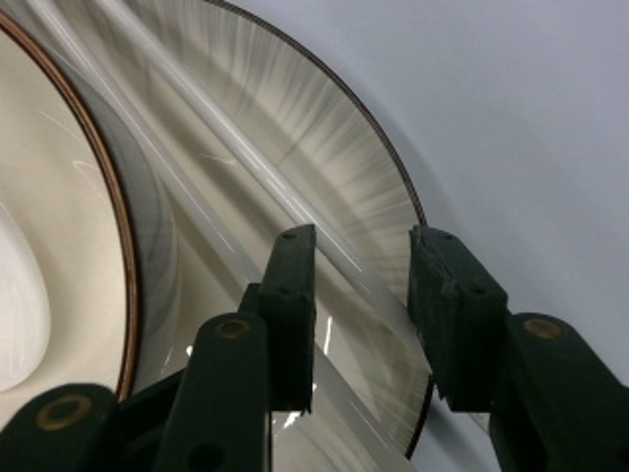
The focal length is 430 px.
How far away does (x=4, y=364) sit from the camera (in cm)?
11.8

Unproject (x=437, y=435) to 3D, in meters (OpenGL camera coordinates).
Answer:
(0.042, -0.069, -0.146)

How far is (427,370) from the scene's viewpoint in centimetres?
9.8

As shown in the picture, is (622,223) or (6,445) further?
(622,223)

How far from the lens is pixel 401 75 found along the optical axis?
14.2 cm

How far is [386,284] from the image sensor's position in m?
0.110

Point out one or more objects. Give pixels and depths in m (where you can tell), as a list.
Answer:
- bowl [38, 148]
- plate [335, 126]: 0.120 m
- chopstick [236, 148]: 0.114 m

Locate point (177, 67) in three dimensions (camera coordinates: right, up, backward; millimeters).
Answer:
(-34, 42, -107)

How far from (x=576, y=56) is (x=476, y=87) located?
37 millimetres

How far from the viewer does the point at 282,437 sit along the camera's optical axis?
122 mm

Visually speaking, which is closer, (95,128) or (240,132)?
(95,128)

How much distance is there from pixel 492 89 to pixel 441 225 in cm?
4.9

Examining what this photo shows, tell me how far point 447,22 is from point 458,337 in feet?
0.377

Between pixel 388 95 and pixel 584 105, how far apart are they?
0.223 ft

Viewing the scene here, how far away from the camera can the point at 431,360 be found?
0.083 metres

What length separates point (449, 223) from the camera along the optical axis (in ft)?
0.471

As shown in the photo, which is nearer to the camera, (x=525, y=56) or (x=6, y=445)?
(x=6, y=445)

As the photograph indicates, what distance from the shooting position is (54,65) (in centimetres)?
7.0
